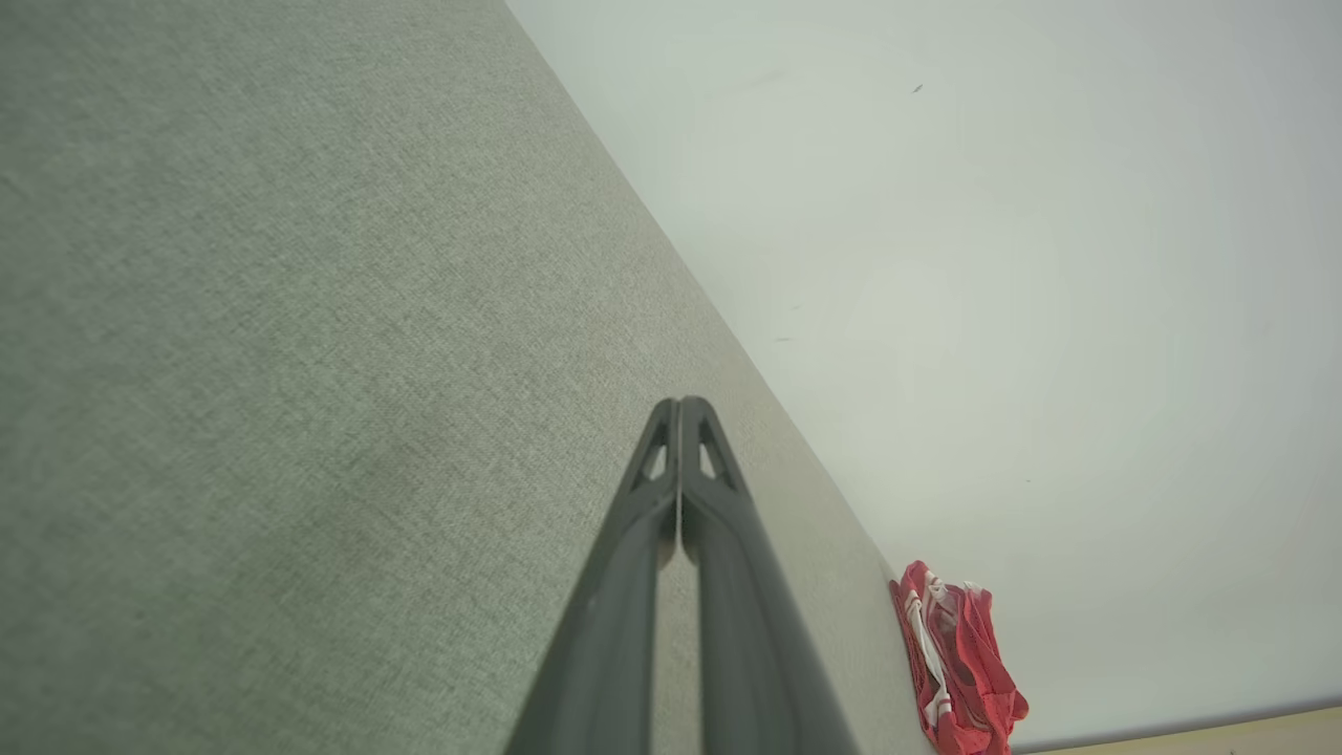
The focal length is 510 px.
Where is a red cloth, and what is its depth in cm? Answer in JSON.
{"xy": [971, 704], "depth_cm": 49.2}
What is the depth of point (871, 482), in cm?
76.6
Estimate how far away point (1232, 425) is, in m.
0.613
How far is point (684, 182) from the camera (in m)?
0.554
